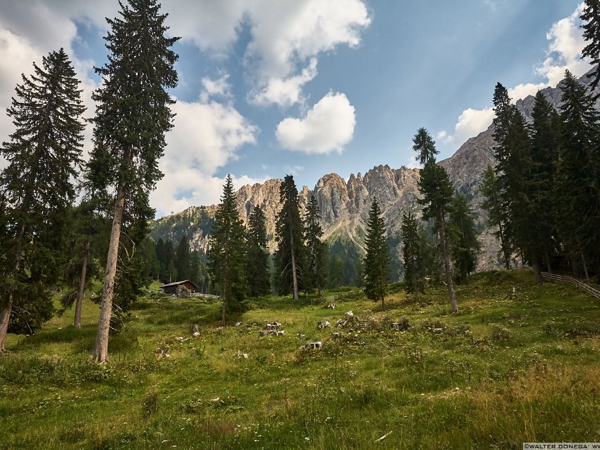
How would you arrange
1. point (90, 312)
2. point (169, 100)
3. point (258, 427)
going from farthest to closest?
point (90, 312) → point (169, 100) → point (258, 427)

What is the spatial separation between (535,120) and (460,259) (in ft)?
68.9

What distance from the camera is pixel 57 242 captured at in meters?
20.9

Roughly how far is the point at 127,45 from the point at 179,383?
1930 cm

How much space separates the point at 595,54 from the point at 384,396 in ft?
98.7

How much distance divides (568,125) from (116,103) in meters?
33.8

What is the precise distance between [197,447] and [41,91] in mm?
24987

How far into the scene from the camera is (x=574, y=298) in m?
25.6

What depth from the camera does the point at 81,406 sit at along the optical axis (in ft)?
34.4

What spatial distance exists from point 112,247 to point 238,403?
11742 mm

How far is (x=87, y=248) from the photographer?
91.1 feet

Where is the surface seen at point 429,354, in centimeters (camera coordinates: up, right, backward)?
(-603, 604, -1391)

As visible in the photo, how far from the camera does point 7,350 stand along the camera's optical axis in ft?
60.9

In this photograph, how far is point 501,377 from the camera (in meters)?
9.56

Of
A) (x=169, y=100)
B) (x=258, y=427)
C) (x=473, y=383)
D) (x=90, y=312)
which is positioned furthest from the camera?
(x=90, y=312)

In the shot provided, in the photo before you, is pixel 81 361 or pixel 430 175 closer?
pixel 81 361

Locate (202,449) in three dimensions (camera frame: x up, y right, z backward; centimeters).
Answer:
(-473, -203, -649)

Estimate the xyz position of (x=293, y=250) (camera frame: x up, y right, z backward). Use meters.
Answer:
(-4.15, -0.87, -49.07)

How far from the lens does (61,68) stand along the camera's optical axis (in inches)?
857

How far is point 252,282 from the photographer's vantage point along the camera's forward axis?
56.4 m

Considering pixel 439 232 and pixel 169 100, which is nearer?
pixel 169 100

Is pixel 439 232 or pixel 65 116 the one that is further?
pixel 439 232

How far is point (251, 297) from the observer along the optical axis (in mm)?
51623
